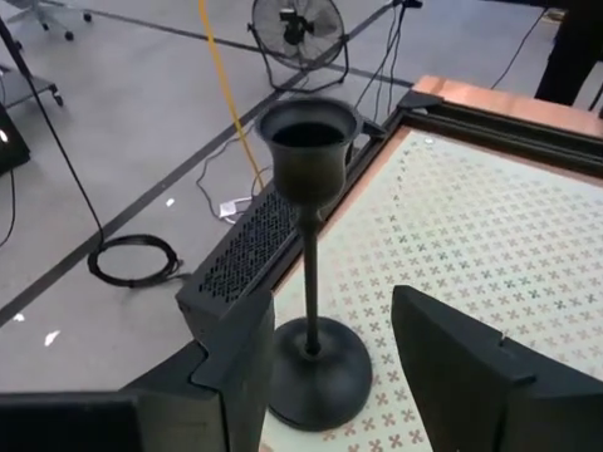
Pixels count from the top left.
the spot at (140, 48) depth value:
2.99 metres.
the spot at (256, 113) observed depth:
2.30 metres.
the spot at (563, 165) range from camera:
0.57 metres.
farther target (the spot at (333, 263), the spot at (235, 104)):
The spot at (235, 104).
